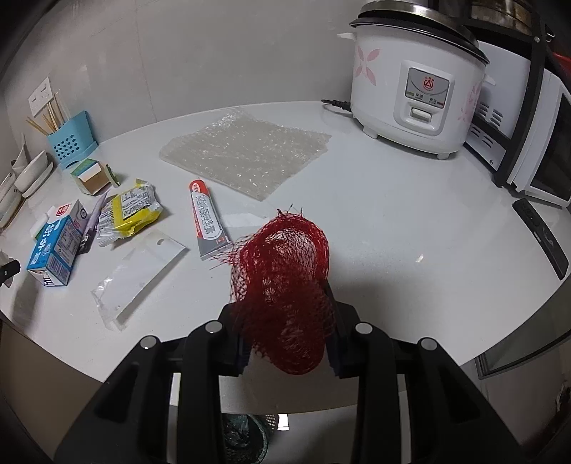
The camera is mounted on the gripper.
In camera coordinates, the spot at (293, 351) has a depth of 7.9 cm.
The spot at (351, 230) has a depth from the camera of 19.2 cm.
From where the picture was taken, the spot at (377, 197) is about 22.2 cm away.
The spot at (182, 230) is at a depth of 19.5 cm.
Between the spot at (470, 185) and the spot at (455, 109), the more distant from the lens is the spot at (470, 185).
